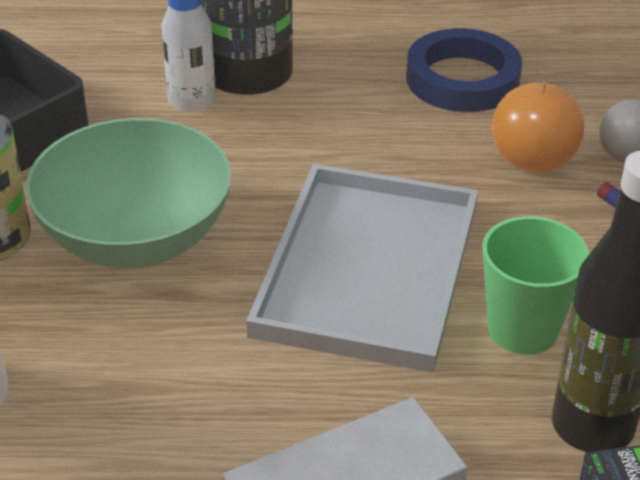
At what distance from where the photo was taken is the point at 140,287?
3.312ft

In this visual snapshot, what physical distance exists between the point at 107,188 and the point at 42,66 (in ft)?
0.53

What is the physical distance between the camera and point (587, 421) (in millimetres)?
867

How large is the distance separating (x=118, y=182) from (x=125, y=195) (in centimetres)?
1.3

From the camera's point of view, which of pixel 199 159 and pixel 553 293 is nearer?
pixel 553 293

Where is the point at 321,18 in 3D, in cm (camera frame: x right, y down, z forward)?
(0.2, -23.0, 131.6)

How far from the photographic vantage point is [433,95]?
1.19 meters

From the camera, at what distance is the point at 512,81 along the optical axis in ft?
3.91

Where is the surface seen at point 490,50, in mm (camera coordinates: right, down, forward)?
(167, -185, 1241)

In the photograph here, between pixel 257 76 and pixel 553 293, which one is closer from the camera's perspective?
pixel 553 293

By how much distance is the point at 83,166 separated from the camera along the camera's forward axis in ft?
3.53

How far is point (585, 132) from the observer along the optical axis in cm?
116.9

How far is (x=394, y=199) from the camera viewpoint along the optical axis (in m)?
1.09

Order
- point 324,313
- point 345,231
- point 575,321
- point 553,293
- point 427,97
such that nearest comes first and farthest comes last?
point 575,321 → point 553,293 → point 324,313 → point 345,231 → point 427,97

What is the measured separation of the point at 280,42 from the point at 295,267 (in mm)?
266

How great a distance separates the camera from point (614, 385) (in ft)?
2.75

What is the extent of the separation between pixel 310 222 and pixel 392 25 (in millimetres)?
328
